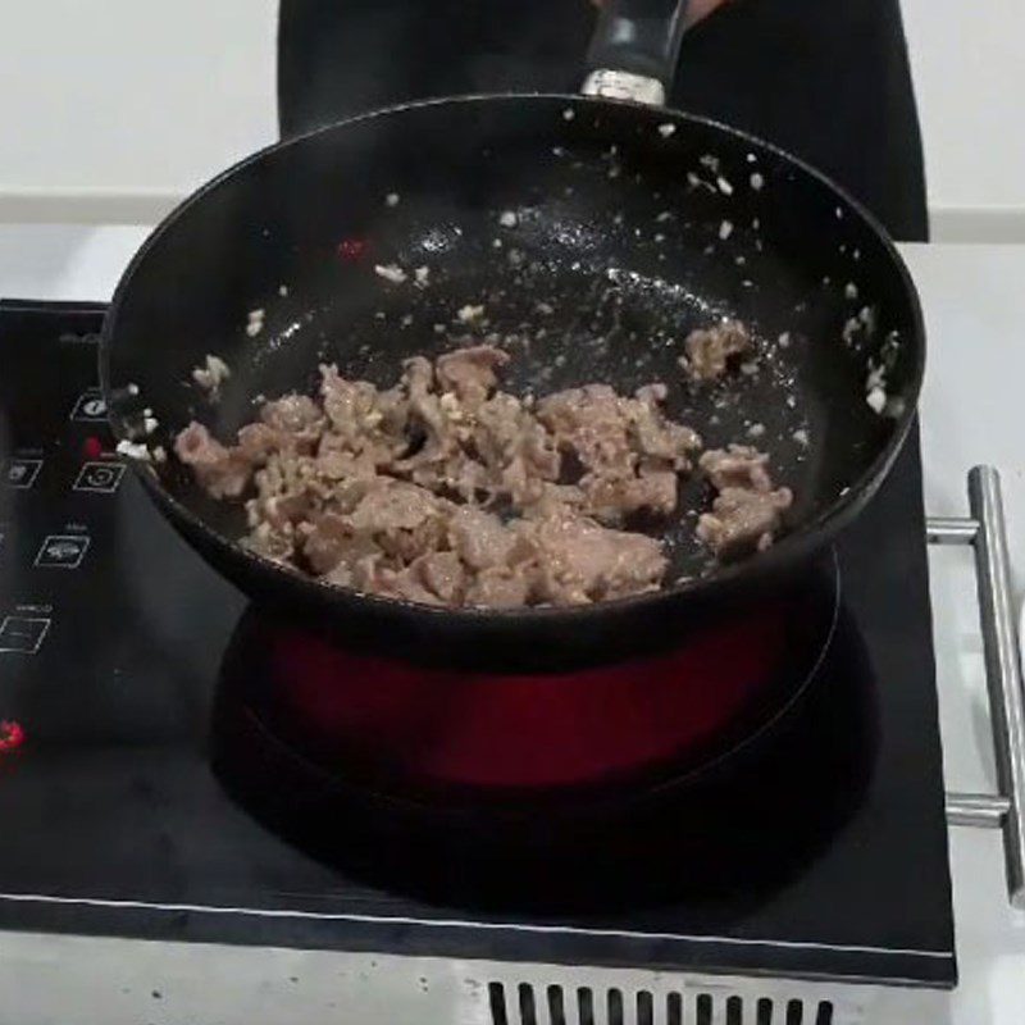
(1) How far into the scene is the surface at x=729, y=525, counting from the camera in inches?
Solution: 36.5
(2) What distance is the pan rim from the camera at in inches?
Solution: 30.9
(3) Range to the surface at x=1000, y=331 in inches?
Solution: 44.4
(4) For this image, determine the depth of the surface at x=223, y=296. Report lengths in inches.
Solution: 40.2
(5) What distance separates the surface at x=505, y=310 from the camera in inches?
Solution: 41.8
